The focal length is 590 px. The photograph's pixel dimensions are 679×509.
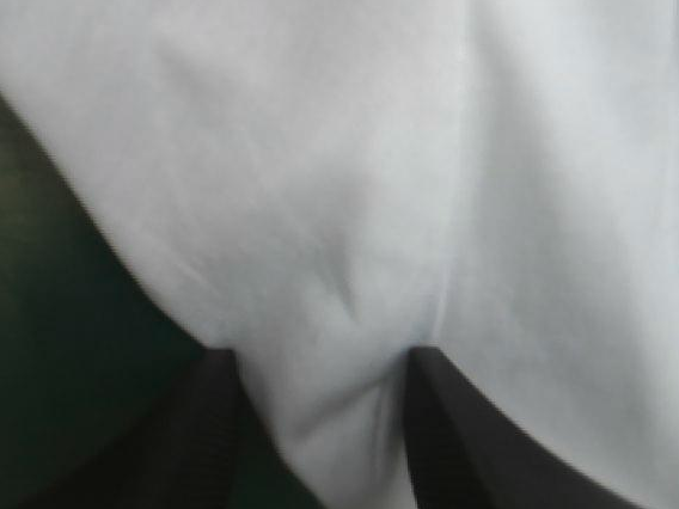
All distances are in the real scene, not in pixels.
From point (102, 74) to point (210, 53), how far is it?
1.8 cm

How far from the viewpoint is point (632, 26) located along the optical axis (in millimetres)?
106

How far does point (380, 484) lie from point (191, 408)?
55 mm

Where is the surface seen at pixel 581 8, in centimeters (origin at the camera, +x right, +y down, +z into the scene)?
(4.2, -4.3, 10.4)

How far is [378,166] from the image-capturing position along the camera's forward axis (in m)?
0.107

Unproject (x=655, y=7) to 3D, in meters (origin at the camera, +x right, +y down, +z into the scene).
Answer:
(0.055, -0.043, 0.105)

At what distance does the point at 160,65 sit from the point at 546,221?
77 millimetres

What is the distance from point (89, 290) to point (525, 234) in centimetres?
8.4

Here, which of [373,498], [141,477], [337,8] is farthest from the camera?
[373,498]

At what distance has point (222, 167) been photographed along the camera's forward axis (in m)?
0.104

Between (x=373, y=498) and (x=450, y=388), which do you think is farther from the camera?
(x=373, y=498)

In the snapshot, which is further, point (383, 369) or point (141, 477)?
point (383, 369)

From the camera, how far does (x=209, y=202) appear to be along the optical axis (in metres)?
0.105

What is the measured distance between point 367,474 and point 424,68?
83 mm

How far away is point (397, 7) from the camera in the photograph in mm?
99

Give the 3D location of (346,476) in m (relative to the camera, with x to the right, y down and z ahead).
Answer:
(0.001, 0.047, 0.127)

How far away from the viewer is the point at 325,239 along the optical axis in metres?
0.109

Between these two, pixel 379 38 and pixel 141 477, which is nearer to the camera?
pixel 141 477

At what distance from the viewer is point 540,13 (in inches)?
4.04

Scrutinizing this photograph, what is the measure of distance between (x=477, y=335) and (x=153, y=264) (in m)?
0.066

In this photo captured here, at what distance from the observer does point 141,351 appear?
11.6 cm

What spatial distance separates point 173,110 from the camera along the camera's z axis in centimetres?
10.0

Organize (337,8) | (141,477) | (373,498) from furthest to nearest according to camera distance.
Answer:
(373,498) → (337,8) → (141,477)
